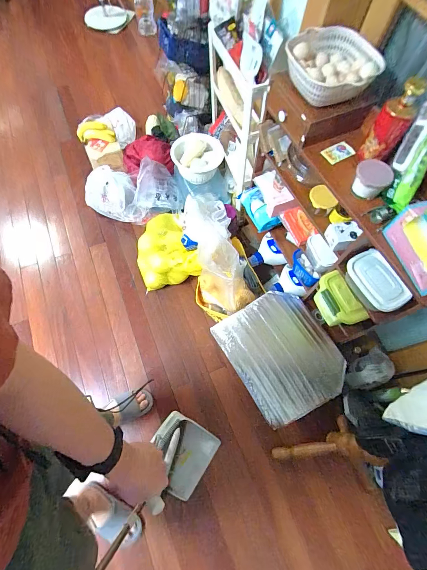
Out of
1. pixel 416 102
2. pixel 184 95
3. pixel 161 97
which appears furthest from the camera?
pixel 161 97

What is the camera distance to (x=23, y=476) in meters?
0.418

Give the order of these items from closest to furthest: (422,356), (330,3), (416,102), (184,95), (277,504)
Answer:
(416,102)
(330,3)
(422,356)
(277,504)
(184,95)

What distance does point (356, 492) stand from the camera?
4.012 feet

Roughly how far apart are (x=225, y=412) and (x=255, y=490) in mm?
355

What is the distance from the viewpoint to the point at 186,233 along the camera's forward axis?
149.1 cm

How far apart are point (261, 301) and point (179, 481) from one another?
827mm

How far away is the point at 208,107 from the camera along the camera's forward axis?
169.8 cm

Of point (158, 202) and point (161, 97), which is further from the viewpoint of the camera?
point (161, 97)

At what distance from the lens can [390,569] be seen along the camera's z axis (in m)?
1.100

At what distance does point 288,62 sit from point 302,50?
5.1 centimetres

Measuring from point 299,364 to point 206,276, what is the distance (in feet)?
1.866

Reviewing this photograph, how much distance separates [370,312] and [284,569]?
1.143m

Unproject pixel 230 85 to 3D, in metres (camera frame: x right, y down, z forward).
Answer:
(0.075, -0.862, 1.236)

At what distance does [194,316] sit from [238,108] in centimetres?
101.1

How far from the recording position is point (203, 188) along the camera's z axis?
5.625 ft

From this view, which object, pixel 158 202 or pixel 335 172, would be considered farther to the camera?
pixel 158 202

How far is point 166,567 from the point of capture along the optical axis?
1.201 meters

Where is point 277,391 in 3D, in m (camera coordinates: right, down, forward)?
(0.260, 0.432, 1.164)

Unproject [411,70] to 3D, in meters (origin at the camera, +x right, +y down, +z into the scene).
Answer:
(0.652, -0.707, 0.944)

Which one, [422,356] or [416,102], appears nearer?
[416,102]

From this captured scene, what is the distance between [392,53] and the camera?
0.971 meters

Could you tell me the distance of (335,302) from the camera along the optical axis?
3.230 feet
